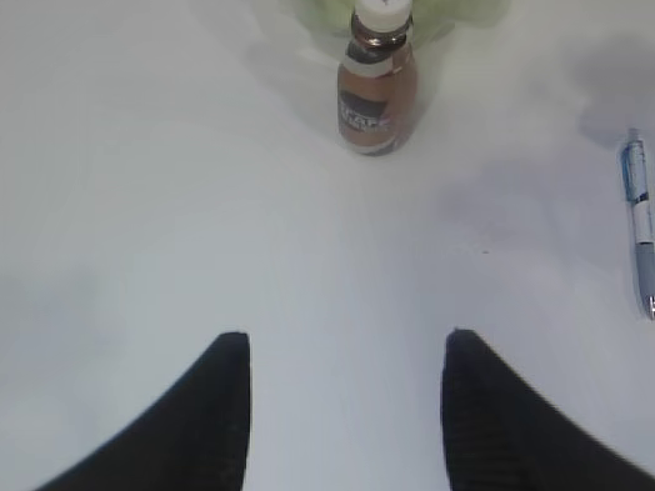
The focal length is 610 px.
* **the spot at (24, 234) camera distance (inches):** 18.9
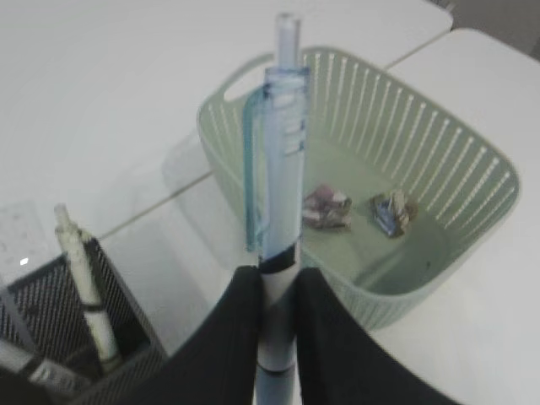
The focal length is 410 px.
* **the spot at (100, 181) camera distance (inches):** 15.2
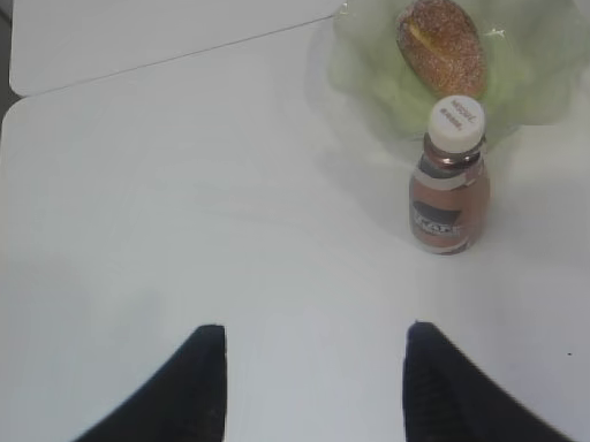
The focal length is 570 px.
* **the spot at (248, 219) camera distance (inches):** 20.3
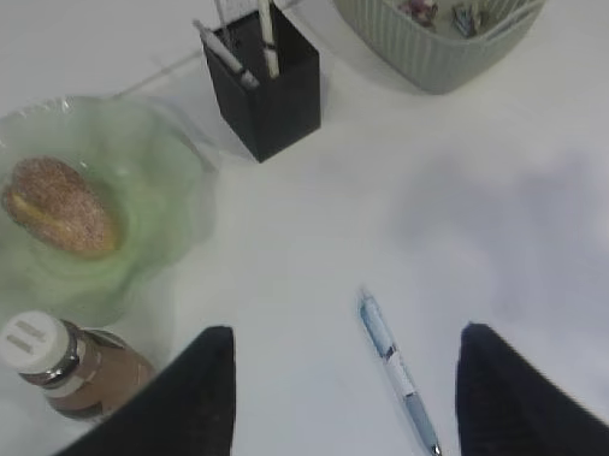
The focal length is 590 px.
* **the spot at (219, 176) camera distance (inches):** 21.8
